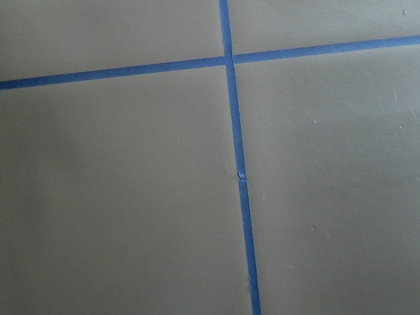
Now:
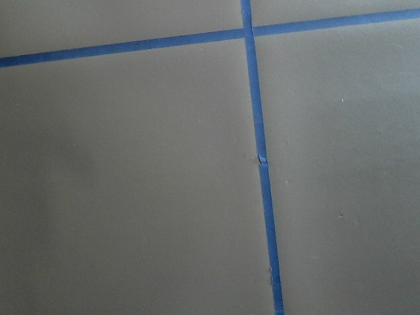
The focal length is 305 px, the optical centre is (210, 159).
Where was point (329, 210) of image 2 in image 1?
[303, 223]
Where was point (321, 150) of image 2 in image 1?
[296, 168]
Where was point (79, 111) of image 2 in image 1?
[74, 130]
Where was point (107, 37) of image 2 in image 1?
[100, 63]
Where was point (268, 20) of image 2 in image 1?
[247, 48]
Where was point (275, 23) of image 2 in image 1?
[254, 52]
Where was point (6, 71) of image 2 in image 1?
[7, 94]
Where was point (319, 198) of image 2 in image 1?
[294, 212]
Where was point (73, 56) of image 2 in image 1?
[69, 80]
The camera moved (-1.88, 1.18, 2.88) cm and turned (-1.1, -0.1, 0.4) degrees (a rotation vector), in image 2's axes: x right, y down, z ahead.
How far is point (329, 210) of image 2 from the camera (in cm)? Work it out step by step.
In image 1: (303, 223)
Lens distortion: small
Corrected for the turn = (303, 223) rotated by (1.1, 0.1, -0.4) degrees = (304, 216)
Shift in x = 304 - 329 = -25 px
Pixels from centre = 304 - 210 = 94 px
Depth = (focal length × move right - pixels from centre × move ahead) / shift = (305 × (-1.88) - 94 × 2.88) / (-25) = (-573.4 - 270.72) / (-25) = -844.12 / (-25) = 33.8 cm
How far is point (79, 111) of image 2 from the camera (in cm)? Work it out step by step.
In image 1: (74, 130)
Lens distortion: small
Corrected for the turn = (74, 130) rotated by (1.1, 0.1, -0.4) degrees = (74, 125)
Shift in y = 125 - 111 = 14 px
Pixels from centre = 125 - 159 = -34 px
Depth = (focal length × move down - pixels from centre × move ahead) / shift = (305 × 1.18 - (-34) × 2.88) / 14 = (359.9 - (-97.92)) / 14 = 457.82 / 14 = 32.7 cm
